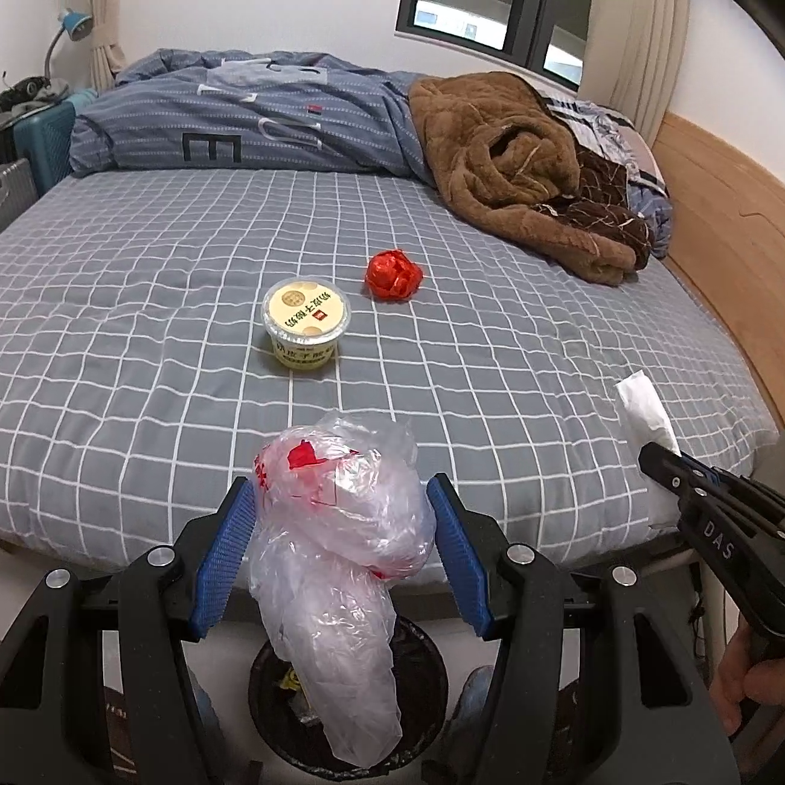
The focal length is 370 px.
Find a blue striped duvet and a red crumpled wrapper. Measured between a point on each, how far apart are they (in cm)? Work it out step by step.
Blue striped duvet: at (252, 126), depth: about 70.1 cm
Red crumpled wrapper: at (394, 275), depth: about 44.3 cm
Difference across the image: about 56.8 cm
Depth difference = 70.1 - 44.3 = 25.8 cm
Total distance = sqrt(difference across the image^2 + depth difference^2) = sqrt(56.8^2 + 25.8^2) = 62.4 cm
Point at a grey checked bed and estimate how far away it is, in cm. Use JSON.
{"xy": [131, 337], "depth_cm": 37.3}
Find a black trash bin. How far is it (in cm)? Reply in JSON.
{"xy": [420, 682], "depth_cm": 43.0}
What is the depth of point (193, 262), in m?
0.479
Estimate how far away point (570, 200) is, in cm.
72.3
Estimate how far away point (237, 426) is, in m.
0.322
